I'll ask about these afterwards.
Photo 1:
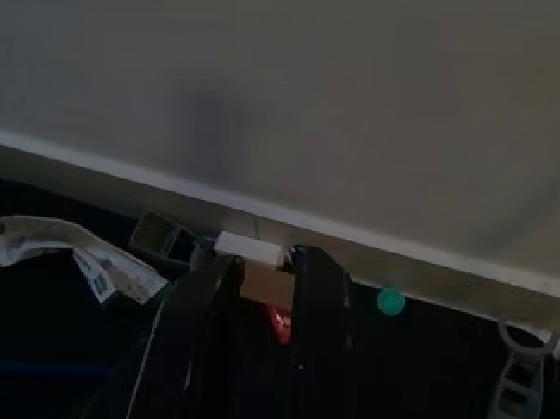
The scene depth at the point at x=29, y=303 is 72.8 cm.
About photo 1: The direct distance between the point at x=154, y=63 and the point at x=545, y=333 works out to 46.0 cm.
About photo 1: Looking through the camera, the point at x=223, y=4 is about 48.4 cm away.
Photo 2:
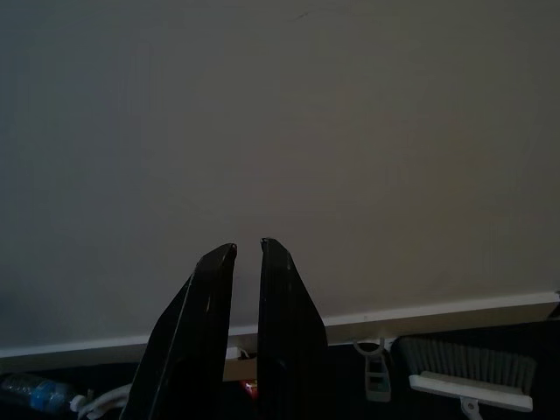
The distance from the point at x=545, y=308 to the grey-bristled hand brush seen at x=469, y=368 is 19.0 cm.
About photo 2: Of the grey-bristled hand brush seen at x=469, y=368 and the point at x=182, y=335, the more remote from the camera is the grey-bristled hand brush seen at x=469, y=368.
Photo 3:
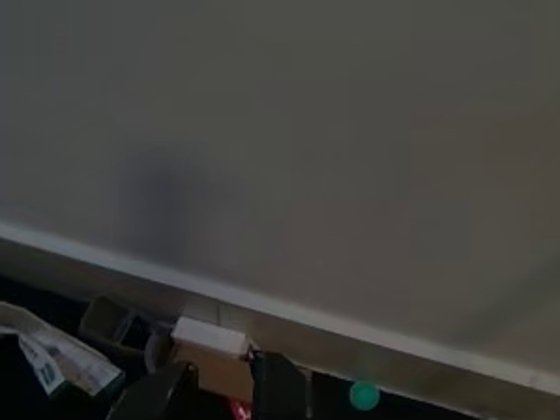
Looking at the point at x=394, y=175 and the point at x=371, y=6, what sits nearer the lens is the point at x=371, y=6.
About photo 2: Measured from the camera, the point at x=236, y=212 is 47.8 cm away.
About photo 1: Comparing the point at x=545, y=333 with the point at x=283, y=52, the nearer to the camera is the point at x=283, y=52.
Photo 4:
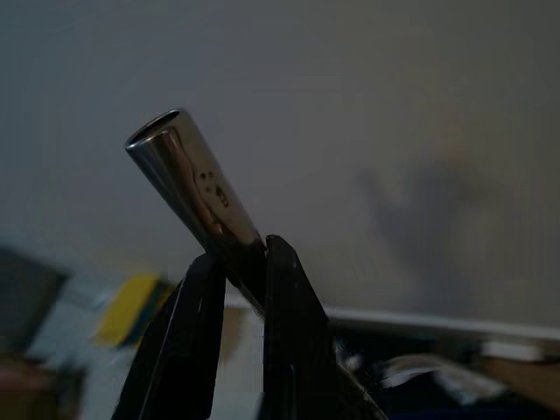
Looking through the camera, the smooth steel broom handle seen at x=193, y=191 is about 7.8 cm away.
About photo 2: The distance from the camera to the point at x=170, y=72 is 35.1 cm.
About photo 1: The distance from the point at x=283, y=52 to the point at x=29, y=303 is 39.7 cm.
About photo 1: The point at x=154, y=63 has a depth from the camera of 56.0 cm.
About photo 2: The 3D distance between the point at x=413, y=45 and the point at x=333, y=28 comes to 8.3 cm.
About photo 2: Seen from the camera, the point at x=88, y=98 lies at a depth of 36.4 cm.
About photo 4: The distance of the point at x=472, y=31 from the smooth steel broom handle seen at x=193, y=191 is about 22.7 cm.
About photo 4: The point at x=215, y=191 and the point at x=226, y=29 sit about 22.9 cm from each other.
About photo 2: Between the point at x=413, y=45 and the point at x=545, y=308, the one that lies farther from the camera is the point at x=545, y=308.
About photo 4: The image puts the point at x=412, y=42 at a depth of 23.8 cm.
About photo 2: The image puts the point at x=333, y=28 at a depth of 33.5 cm.
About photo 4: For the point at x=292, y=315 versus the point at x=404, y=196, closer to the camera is the point at x=292, y=315.
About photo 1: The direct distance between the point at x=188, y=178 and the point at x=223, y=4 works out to 24.4 cm.
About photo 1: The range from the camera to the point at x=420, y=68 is 47.7 cm.
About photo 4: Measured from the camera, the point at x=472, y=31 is 22.1 cm away.
